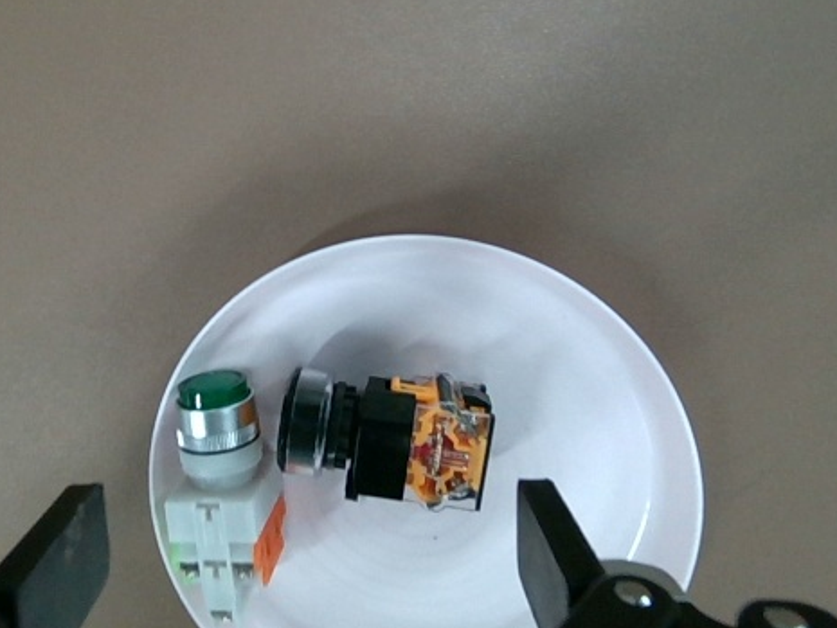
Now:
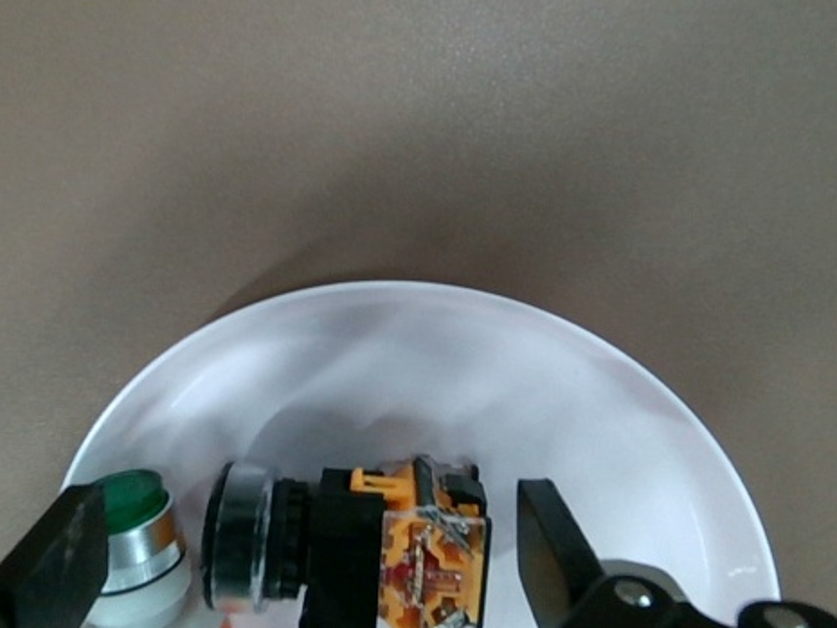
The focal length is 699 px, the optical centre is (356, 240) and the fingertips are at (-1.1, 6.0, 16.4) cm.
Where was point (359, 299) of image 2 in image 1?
[403, 249]
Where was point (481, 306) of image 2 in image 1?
[498, 260]
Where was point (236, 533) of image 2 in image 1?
[308, 413]
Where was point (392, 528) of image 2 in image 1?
[421, 416]
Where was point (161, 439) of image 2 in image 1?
[246, 348]
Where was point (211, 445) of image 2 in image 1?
[284, 355]
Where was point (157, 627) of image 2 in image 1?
[239, 482]
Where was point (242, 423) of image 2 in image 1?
[309, 339]
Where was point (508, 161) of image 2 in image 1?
[526, 154]
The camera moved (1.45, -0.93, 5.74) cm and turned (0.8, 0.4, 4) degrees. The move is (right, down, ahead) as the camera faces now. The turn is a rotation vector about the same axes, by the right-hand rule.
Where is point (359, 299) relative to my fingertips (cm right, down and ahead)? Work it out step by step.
Same point in image 1: (403, 249)
Lens distortion: small
Corrected for the turn = (403, 249) rotated by (-0.8, -0.4, -4) degrees = (399, 256)
Shift in y = 256 - 299 = -43 px
Pixels from centre = 256 - 240 = 16 px
Depth = (focal length · move down - pixels from centre · move ahead) / shift = (699 · (-0.93) - 16 · 5.74) / (-43) = (-650.07 - 91.84) / (-43) = -741.91 / (-43) = 17.3 cm
Right of the camera = (x - centre x) · depth / focal length = (359 - 356) · 17.3 / 699 = 0.1 cm
Down from the camera = (y - centre y) · depth / focal length = (299 - 240) · 17.3 / 699 = 1.5 cm
Offset = (right, down, depth) - fingertips = (0.1, 1.5, 17.3) - (-1.1, 6.0, 16.4) = (1.2, -4.5, 0.9) cm
Is that point where the fingertips would close? no
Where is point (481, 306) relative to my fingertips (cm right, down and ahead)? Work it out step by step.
Same point in image 1: (498, 260)
Lens distortion: small
Corrected for the turn = (498, 260) rotated by (-0.8, -0.4, -4) degrees = (494, 260)
Shift in y = 260 - 306 = -46 px
Pixels from centre = 260 - 240 = 20 px
Depth = (focal length · move down - pixels from centre · move ahead) / shift = (699 · (-0.93) - 20 · 5.74) / (-46) = (-650.07 - 114.8) / (-46) = -764.87 / (-46) = 16.6 cm
Right of the camera = (x - centre x) · depth / focal length = (481 - 356) · 16.6 / 699 = 3.0 cm
Down from the camera = (y - centre y) · depth / focal length = (306 - 240) · 16.6 / 699 = 1.6 cm
Offset = (right, down, depth) - fingertips = (3.0, 1.6, 16.6) - (-1.1, 6.0, 16.4) = (4.1, -4.4, 0.2) cm
Is that point where the fingertips would close? no
